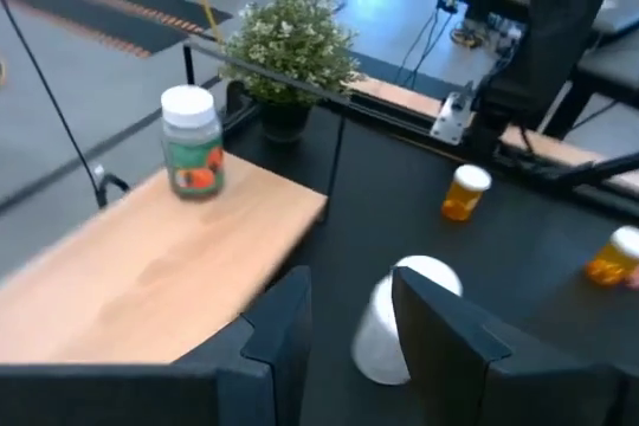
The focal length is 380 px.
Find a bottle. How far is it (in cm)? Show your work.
Location: (192, 130)
Endpoints: (189, 85), (195, 197)
Size in the image = sqrt((195 - 189)^2 + (197 - 85)^2) = 112 px
Actual size ≈ 12.0 cm
Distance = focal length * actual size / size in the image = 380 * 12.0 / 112 = 40.7 cm
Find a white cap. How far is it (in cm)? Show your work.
Location: (187, 101)
Endpoints: (162, 106), (213, 106)
Size in the image = 213 - 162 = 51 px
Actual size ≈ 4.9 cm
Distance = focal length * actual size / size in the image = 380 * 4.9 / 51 = 36.5 cm
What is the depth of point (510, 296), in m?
0.465
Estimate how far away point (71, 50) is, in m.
2.463
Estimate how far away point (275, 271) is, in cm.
40.2
